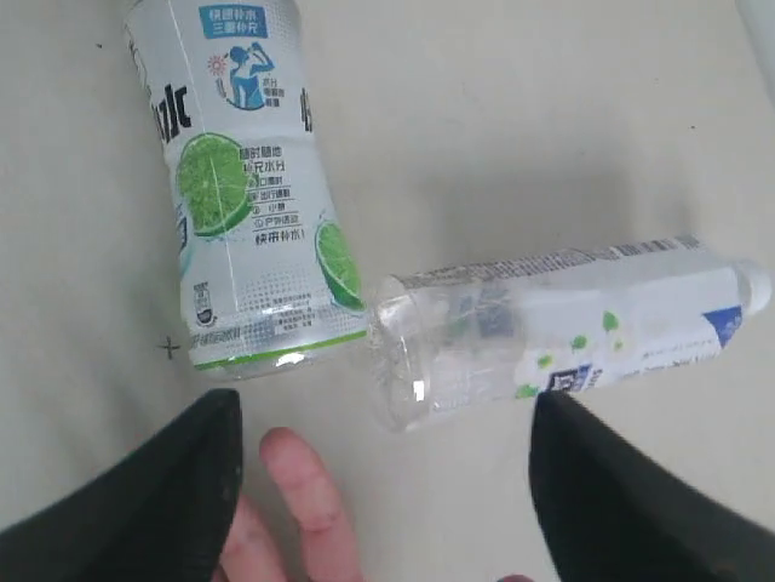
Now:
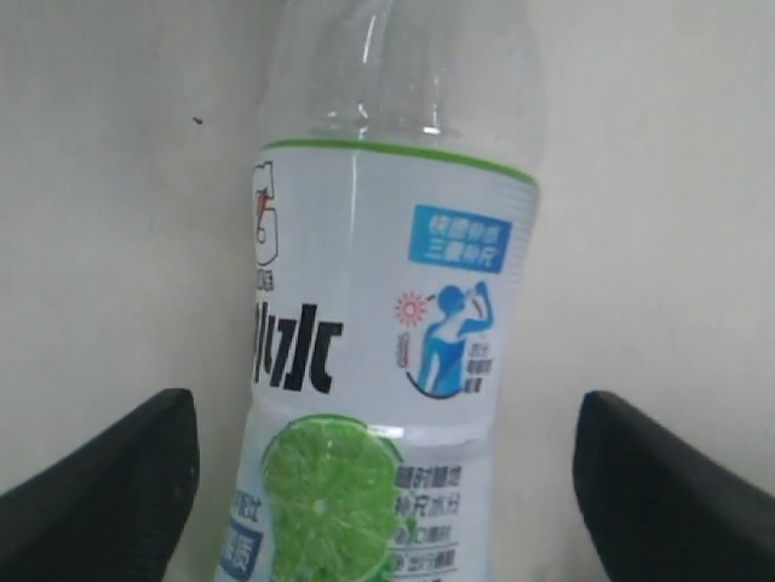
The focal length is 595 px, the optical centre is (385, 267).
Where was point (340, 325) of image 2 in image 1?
[184, 87]
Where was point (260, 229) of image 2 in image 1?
[137, 67]
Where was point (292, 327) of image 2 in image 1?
[164, 104]
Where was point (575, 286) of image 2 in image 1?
[393, 83]
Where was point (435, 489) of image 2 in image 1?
[265, 157]
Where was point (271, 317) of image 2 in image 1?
[156, 107]
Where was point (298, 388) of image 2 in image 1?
[178, 132]
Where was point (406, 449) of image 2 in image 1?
[241, 140]
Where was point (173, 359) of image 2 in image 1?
[131, 187]
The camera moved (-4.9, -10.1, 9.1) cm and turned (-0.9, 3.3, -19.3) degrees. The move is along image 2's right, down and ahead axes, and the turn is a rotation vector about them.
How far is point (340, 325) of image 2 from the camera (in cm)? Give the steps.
Match in image 1: (184, 87)
Lens distortion: small
Without the rotation = (184, 87) rotated by (0.9, -3.3, 19.3) degrees = (219, 10)
Disparity in y = 10 - 325 = -315 px
Pixels from centre = 10 - 267 = -257 px
Depth = (focal length * move down - pixels from centre * move ahead) / disparity = (595 * (-10.1) - (-257) * 9.1) / (-315) = (-6009.5 - (-2338.7)) / (-315) = -3670.8 / (-315) = 11.7 cm
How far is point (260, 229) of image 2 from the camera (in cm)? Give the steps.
Match in image 1: (137, 67)
Lens distortion: small
Without the rotation = (137, 67) rotated by (0.9, -3.3, 19.3) degrees = (180, -27)
Disparity in y = -27 - 229 = -256 px
Pixels from centre = -27 - 267 = -294 px
Depth = (focal length * move down - pixels from centre * move ahead) / disparity = (595 * (-10.1) - (-294) * 9.1) / (-256) = (-6009.5 - (-2675.4)) / (-256) = -3334.1 / (-256) = 13.0 cm
